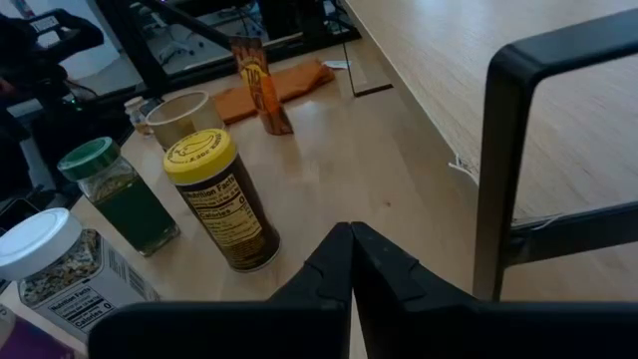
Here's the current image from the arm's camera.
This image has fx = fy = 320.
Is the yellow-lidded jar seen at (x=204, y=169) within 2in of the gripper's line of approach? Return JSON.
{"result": false}

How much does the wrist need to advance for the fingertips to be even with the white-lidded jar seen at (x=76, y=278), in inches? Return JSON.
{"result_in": 2.4}

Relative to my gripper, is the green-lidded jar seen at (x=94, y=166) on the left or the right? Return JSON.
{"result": "left"}

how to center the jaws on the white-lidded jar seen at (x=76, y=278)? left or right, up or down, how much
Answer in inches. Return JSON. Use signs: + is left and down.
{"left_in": 6.2, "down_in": 2.6}

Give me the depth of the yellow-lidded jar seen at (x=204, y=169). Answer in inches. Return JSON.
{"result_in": 8.1}

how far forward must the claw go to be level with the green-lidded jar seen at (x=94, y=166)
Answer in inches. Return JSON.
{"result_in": 5.7}

